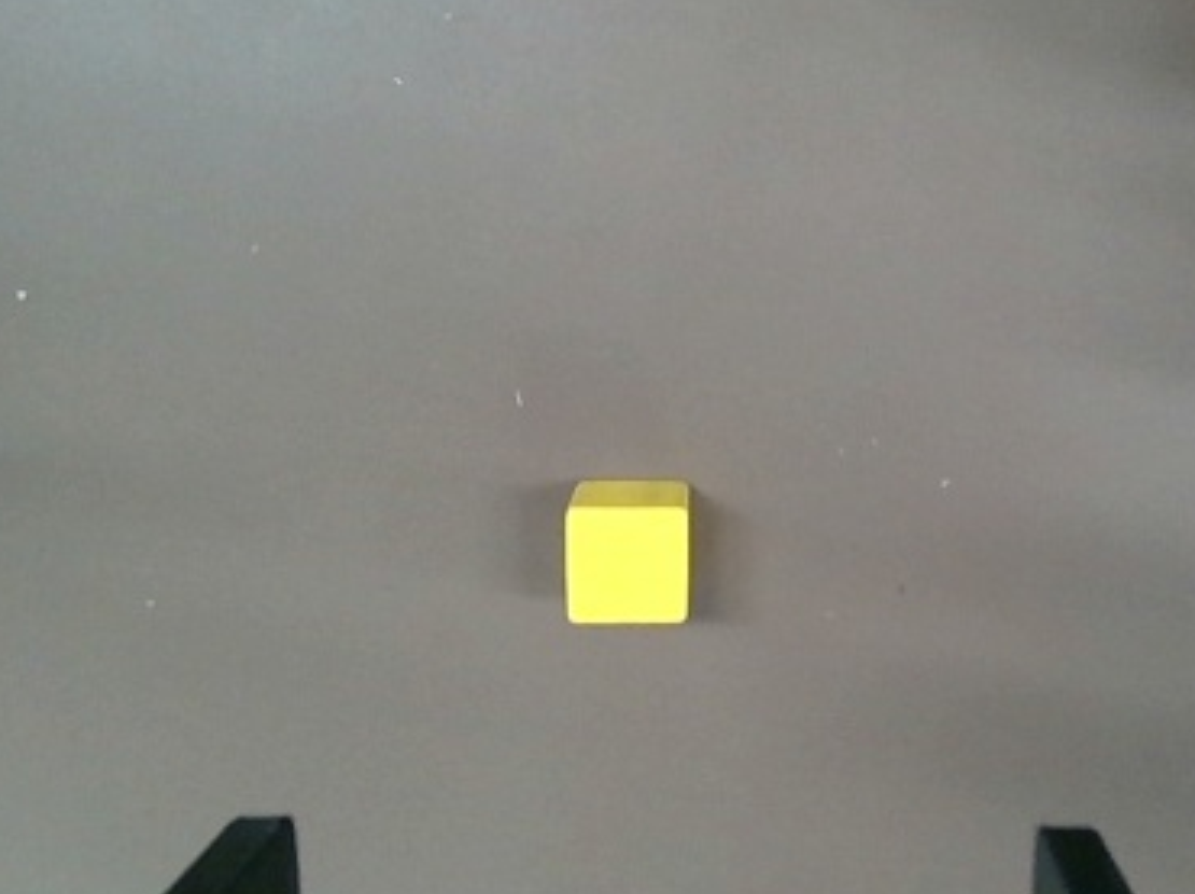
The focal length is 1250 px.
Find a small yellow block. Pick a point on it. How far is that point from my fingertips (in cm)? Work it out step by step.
Where the fingertips would meet: at (678, 856), depth: about 16.4 cm
Small yellow block: at (628, 527), depth: about 51.0 cm
Forward = object depth - fingertip depth = 51.0 - 16.4 = 34.6 cm
Right of the fingertips: about -4.3 cm
Down from the fingertips: about -0.9 cm
Distance = sqrt(forward^2 + right^2 + down^2) = sqrt(34.6^2 + (-4.3)^2 + (-0.9)^2) = 34.9 cm
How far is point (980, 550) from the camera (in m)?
0.563
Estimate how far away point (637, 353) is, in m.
0.547
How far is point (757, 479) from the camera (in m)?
0.557
